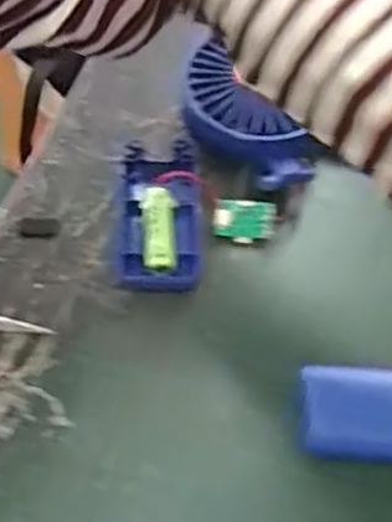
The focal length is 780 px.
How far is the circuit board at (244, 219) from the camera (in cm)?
43.7
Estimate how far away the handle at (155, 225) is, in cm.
44.1
